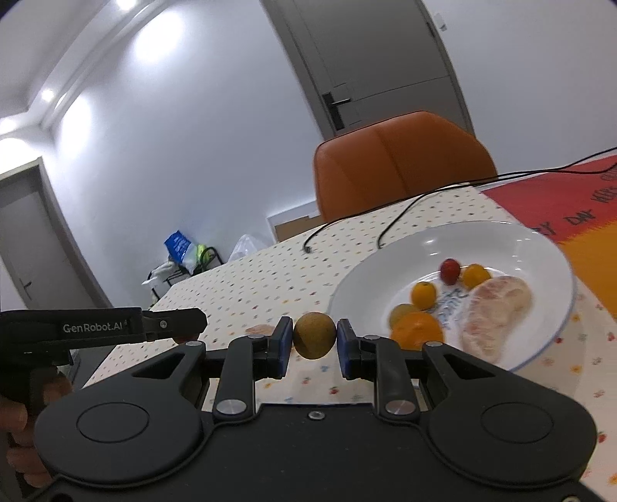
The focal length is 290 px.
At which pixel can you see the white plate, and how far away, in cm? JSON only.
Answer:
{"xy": [386, 263], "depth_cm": 28.2}

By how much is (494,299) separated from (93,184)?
2.70 metres

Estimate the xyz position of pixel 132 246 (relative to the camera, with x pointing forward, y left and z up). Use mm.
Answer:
(2045, 1531, 79)

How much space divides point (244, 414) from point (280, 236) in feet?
5.69

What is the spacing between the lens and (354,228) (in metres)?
0.48

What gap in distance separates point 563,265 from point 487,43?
1190mm

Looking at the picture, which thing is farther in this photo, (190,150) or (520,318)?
(190,150)

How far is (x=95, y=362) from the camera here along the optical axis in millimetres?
1886

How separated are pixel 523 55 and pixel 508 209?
2.619 ft

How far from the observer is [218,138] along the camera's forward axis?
1.61 m

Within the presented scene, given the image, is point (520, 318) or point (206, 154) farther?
point (206, 154)

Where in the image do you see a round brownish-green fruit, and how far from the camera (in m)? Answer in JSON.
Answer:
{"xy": [314, 335], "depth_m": 0.121}

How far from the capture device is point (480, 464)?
35 millimetres

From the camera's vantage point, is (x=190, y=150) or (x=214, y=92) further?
(x=190, y=150)

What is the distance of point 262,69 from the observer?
1.40 m

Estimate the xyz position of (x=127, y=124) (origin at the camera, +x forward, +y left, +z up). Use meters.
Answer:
(1.606, 1.379, 0.958)

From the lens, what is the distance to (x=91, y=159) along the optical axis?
175.3 centimetres

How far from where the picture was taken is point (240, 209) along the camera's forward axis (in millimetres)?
1793

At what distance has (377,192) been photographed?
626mm
